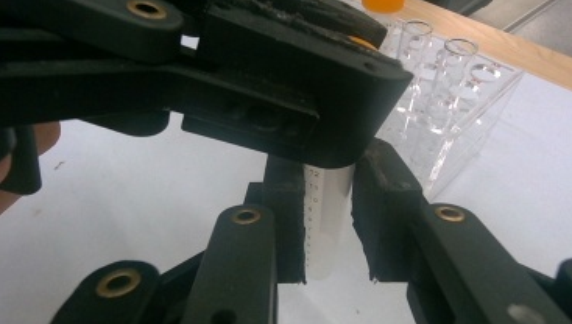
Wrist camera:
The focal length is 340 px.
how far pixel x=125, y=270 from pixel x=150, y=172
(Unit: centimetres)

19.2 cm

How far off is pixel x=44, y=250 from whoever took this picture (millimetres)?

213 mm

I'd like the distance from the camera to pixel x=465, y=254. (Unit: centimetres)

6.7 cm

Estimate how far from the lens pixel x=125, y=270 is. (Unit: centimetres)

7.1 cm

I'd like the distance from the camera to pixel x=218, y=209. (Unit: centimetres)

22.7 cm

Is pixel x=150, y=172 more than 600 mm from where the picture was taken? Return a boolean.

false

